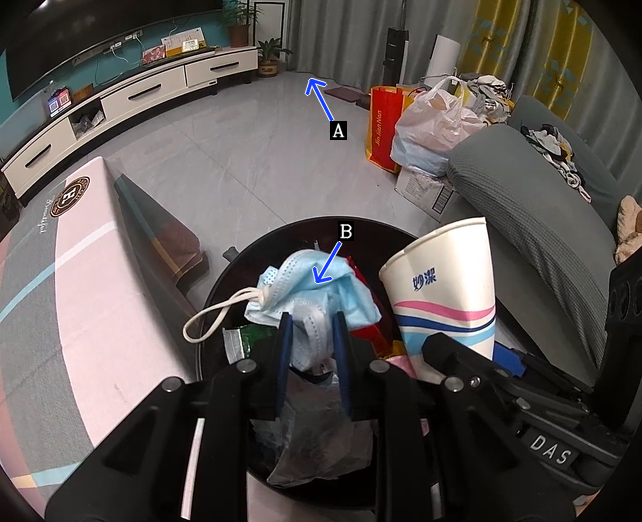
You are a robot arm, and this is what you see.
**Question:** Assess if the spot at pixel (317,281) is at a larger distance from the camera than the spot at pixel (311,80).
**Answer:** no

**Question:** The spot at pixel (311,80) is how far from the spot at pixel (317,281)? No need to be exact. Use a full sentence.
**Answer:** The straight-line distance between the spot at pixel (317,281) and the spot at pixel (311,80) is 2256 mm.

